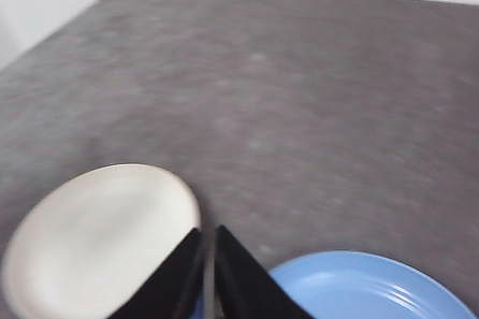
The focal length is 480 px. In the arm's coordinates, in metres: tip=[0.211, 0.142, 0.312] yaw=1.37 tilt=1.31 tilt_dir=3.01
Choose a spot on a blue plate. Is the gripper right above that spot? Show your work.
Blue plate: at (380, 316)
Spot straight below the gripper: below the image
Offset right in the image ≈ 0.069 m
Offset up in the image ≈ 0.142 m
Image right, in the arm's axes = (cos(yaw), sin(yaw)) = (cos(1.37), sin(1.37)) = (0.199, 0.980)
Image up, in the arm's axes = (-sin(yaw), cos(yaw)) = (-0.980, 0.199)
Move = offset right × image right + offset up × image up = 0.069 × (0.199, 0.980) + 0.142 × (-0.980, 0.199) = (-0.125, 0.096) m
Target = tip + move = (0.211, 0.142) + (-0.125, 0.096) = (0.086, 0.238) m
Length of the move = √((-0.125)² + 0.096²) = 0.158 m
Lined up (within 0.02 m)? 0.158 ≥ 0.02, so no
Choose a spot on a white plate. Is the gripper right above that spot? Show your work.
White plate: at (96, 242)
Spot straight below the gripper: below the image
Offset right in the image ≈ -0.191 m
Offset up in the image ≈ 0.256 m
Image right, in the arm's axes = (cos(yaw), sin(yaw)) = (cos(1.37), sin(1.37)) = (0.199, 0.980)
Image up, in the arm's axes = (-sin(yaw), cos(yaw)) = (-0.980, 0.199)
Move = offset right × image right + offset up × image up = -0.191 × (0.199, 0.980) + 0.256 × (-0.980, 0.199) = (-0.289, -0.136) m
Target = tip + move = (0.211, 0.142) + (-0.289, -0.136) = (-0.078, 0.006) m
Length of the move = √((-0.289)² + (-0.136)²) = 0.319 m
Lined up (within 0.02 m)? 0.319 ≥ 0.02, so no
